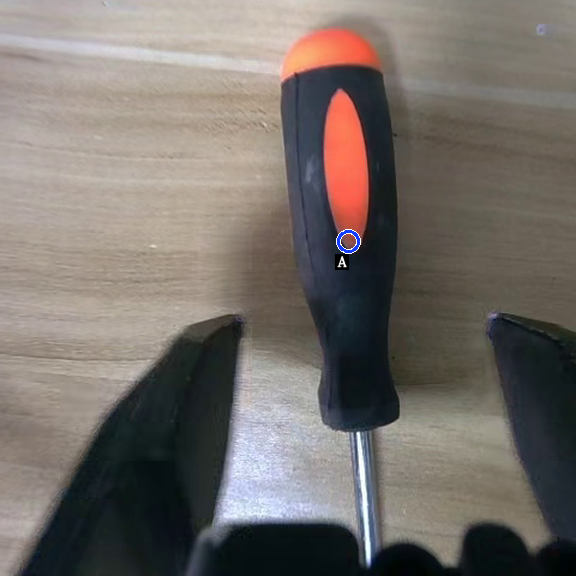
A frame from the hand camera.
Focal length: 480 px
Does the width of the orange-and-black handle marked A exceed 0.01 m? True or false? True.
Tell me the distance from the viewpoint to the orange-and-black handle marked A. 0.103 m.
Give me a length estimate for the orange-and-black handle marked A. 0.090 m.
